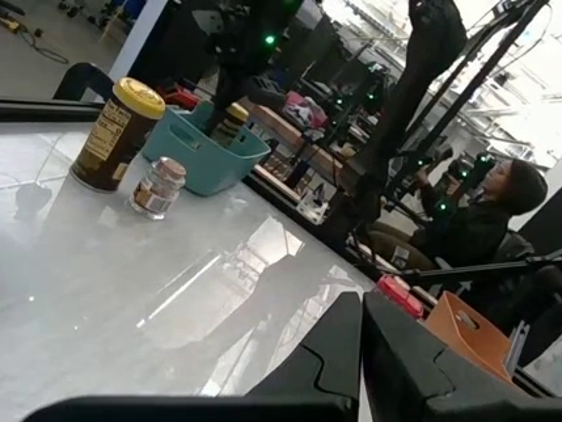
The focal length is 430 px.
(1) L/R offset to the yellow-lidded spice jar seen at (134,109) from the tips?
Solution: 193 mm to the left
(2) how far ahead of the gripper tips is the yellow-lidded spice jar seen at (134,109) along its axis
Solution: approx. 323 mm
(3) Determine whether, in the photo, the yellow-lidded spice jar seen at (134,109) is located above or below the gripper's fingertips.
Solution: above
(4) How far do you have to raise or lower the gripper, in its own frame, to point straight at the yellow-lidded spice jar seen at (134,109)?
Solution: 35 mm up
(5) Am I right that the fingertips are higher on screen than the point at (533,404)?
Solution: yes
